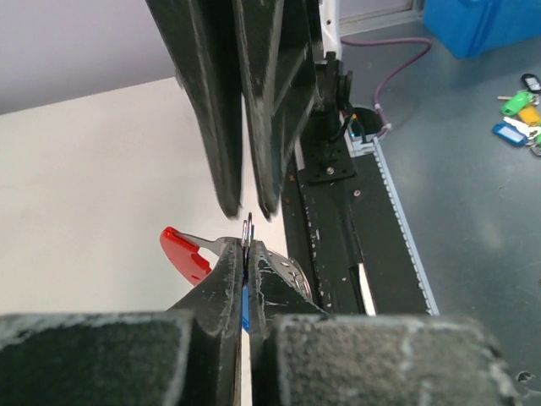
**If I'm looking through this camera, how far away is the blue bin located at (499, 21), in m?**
0.591 m

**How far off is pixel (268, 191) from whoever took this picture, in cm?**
13.6 cm

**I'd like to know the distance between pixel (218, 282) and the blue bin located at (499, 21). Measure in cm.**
69.2 cm

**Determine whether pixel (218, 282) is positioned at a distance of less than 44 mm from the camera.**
No

